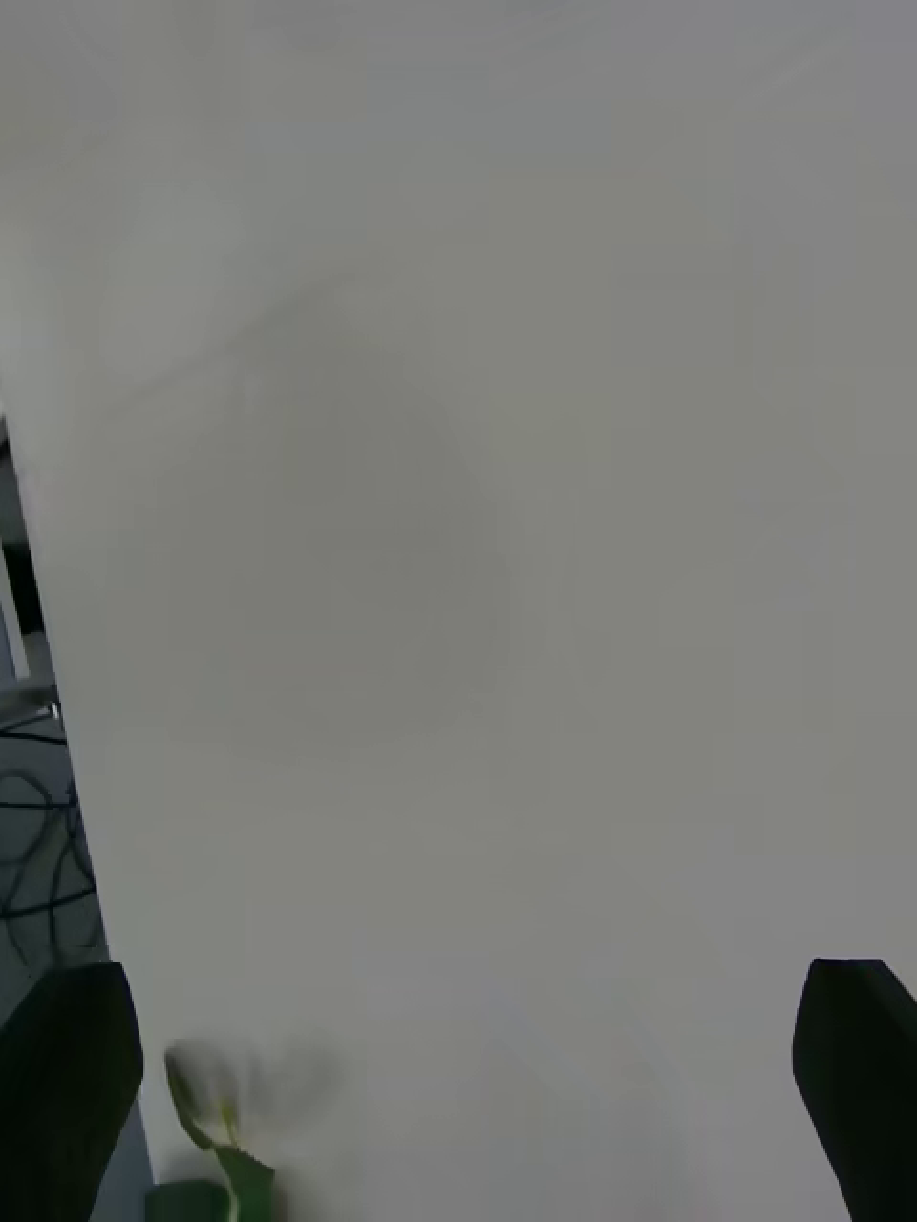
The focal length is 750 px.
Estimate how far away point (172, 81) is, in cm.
38.6
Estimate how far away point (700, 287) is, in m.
0.274
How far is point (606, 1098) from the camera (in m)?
0.269
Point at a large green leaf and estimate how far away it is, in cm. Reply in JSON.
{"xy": [253, 1186], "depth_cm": 32.0}
